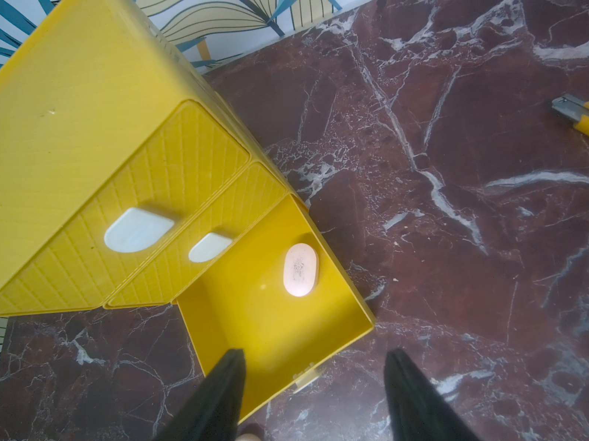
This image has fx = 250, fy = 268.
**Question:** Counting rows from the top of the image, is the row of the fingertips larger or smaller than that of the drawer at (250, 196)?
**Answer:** The row number is larger for the fingertips.

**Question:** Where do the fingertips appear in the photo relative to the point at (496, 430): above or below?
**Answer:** In the photo, the fingertips are above the point at (496, 430).

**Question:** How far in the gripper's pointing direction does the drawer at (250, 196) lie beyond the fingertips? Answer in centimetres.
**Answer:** Still 16.2 centimetres.

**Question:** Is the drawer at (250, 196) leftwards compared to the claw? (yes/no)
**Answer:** yes

